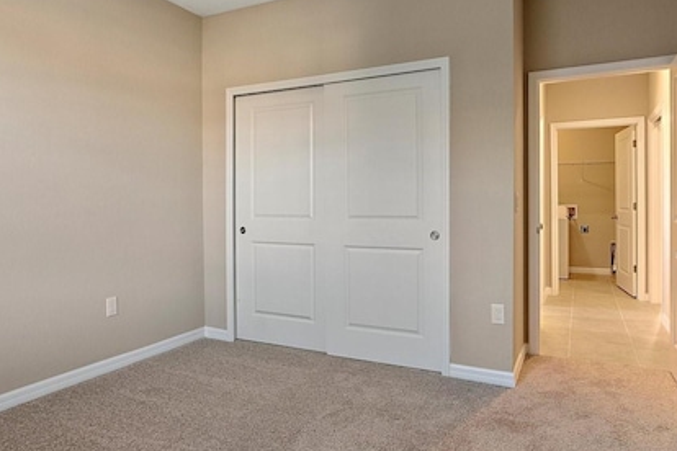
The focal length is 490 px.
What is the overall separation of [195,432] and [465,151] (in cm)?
220

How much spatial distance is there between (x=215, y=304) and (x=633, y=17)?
3.74m

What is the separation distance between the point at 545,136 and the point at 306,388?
419 centimetres

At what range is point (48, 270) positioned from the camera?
293 centimetres

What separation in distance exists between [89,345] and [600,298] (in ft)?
17.2

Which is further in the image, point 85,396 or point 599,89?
point 599,89

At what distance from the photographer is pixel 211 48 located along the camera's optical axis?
401 centimetres

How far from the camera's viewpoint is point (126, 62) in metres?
3.37

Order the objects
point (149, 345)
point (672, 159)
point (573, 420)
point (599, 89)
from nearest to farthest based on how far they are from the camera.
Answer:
point (573, 420)
point (672, 159)
point (149, 345)
point (599, 89)

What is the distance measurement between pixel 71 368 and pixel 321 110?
7.78ft

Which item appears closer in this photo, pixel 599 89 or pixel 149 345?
pixel 149 345

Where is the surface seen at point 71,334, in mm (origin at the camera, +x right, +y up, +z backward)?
(-1655, -669, -3073)

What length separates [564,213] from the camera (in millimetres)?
7562

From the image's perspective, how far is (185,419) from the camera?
258 cm

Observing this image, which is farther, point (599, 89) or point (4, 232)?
point (599, 89)

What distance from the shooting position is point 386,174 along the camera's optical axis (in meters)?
3.34

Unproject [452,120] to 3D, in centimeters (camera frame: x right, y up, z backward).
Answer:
(73, 68, -312)

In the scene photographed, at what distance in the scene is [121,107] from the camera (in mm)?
3346

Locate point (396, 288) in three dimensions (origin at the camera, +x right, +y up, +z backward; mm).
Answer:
(396, -426, -3381)

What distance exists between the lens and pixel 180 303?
391 cm

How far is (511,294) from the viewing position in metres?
3.01

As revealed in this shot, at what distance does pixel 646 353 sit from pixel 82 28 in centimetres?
447

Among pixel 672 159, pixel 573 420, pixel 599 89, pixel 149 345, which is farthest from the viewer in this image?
pixel 599 89
